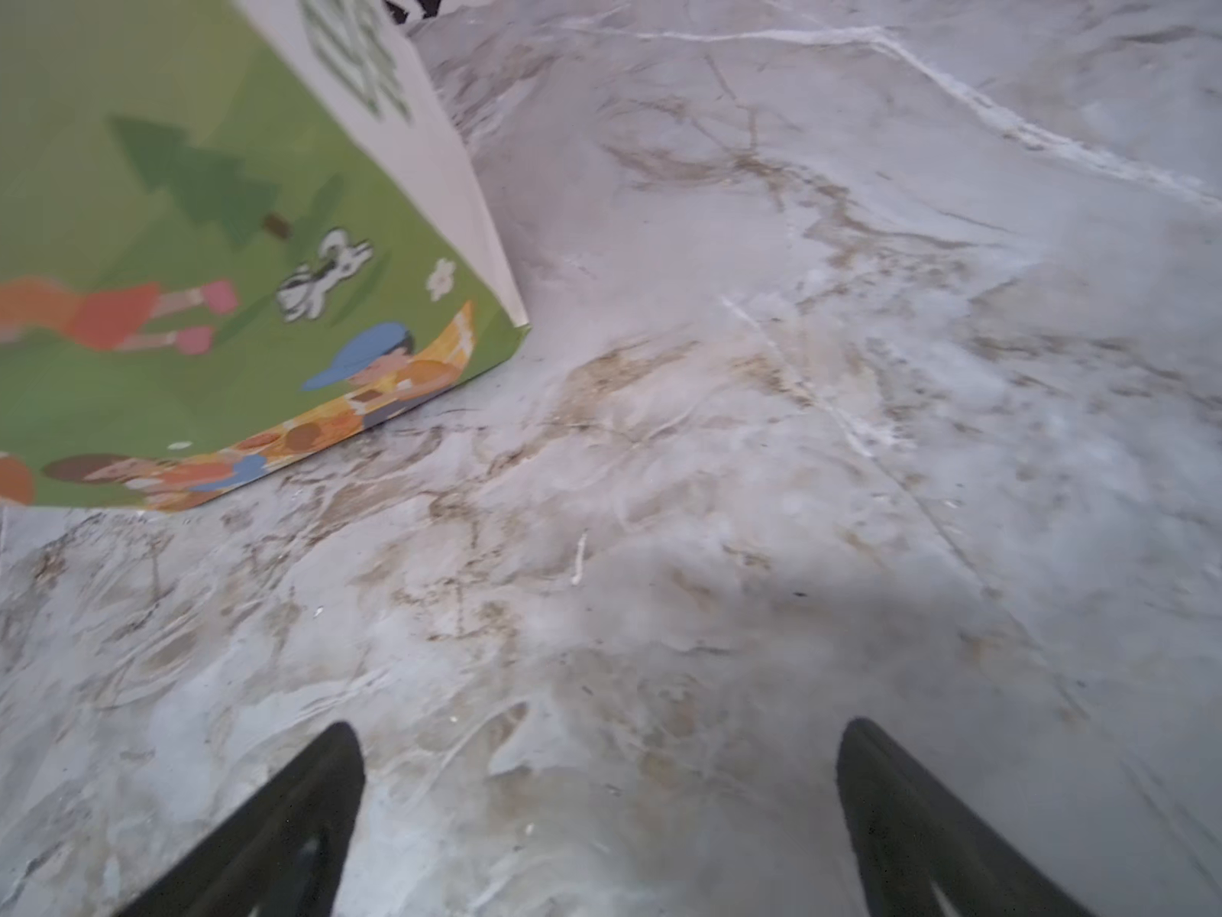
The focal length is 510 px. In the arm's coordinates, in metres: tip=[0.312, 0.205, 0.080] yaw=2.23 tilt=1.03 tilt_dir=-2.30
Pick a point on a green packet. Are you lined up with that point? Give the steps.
Green packet: at (192, 259)
Spot straight below the gripper: (668, 763)
Error right in the image ≈ -0.096 m
Error up in the image ≈ 0.103 m
Image right, in the arm's axes = (cos(yaw), sin(yaw)) = (cos(2.23), sin(2.23)) = (-0.612, 0.790)
Image up, in the arm's axes = (-sin(yaw), cos(yaw)) = (-0.790, -0.612)
Move = error right × image right + error up × image up = -0.096 × (-0.612, 0.790) + 0.103 × (-0.790, -0.612) = (-0.023, -0.139) m
New position = tip + move = (0.312, 0.205) + (-0.023, -0.139) = (0.289, 0.066) m
Length of the move = √((-0.023)² + (-0.139)²) = 0.141 m
Lined up (within 0.02 m)? 0.141 ≥ 0.02, so no
